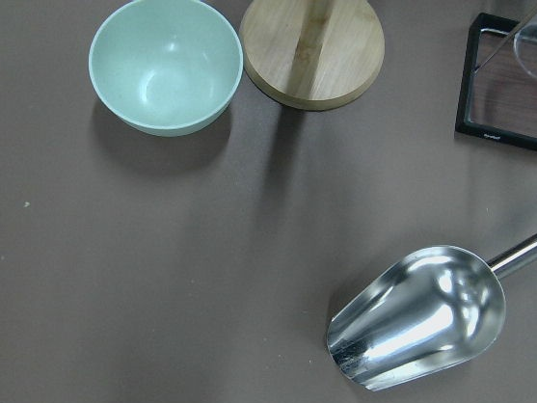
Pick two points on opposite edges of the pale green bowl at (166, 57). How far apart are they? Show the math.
Real span ≈ 13.2 cm
Edge pixels: (89, 67), (241, 67)
Span in pixels = 241 - 89 = 152 px
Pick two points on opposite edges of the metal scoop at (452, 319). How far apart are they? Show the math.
Real span ≈ 9.6 cm
Edge pixels: (428, 248), (466, 359)
Span in pixels = sqrt((466 - 428)^2 + (359 - 248)^2) = 117 px
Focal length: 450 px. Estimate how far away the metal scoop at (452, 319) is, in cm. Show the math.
Distance = focal length * real span / span in pixels = 450 * 9.6 / 117 = 36.9 cm
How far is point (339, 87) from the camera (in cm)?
44.2
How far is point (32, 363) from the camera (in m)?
0.38
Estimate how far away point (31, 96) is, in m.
0.44
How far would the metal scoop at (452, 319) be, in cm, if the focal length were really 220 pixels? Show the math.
Distance = focal length * real span / span in pixels = 220 * 9.6 / 117 = 18.1 cm
